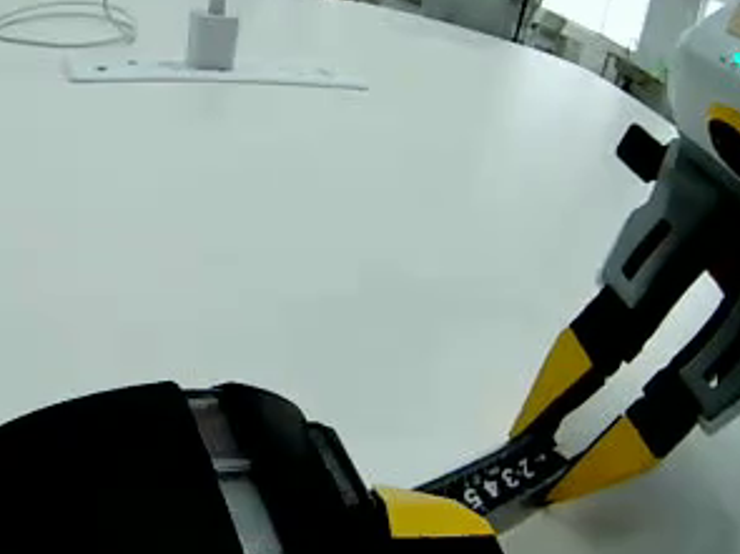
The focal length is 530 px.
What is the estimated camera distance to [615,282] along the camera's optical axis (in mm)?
195

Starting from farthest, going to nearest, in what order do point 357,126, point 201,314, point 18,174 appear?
point 357,126 → point 18,174 → point 201,314

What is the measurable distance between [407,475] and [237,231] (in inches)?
5.68

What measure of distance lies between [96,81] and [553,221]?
37.8 centimetres

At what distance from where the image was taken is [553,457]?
19.6 centimetres

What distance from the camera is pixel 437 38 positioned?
101.0cm

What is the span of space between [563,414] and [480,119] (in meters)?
0.432

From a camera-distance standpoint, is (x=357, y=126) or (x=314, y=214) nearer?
(x=314, y=214)

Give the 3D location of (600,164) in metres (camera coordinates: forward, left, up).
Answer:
(0.616, -0.299, 0.128)

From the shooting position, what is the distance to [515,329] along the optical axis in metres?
0.272

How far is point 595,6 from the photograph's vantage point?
4.802 m

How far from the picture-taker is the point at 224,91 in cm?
41.3

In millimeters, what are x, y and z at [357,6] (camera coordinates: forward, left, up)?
(1102, -9, 598)

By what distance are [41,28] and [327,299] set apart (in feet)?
1.549

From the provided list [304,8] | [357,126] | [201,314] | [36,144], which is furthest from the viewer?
[304,8]

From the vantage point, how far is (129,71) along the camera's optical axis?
38.6cm

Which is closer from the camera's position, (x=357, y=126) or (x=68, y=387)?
(x=68, y=387)

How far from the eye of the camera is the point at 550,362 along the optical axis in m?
0.204

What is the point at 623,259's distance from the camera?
19.5 centimetres

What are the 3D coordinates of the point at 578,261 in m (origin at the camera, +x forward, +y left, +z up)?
(0.364, -0.152, 0.008)

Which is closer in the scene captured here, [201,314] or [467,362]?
[201,314]

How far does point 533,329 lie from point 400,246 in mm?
87

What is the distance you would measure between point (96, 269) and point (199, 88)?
25.3 centimetres
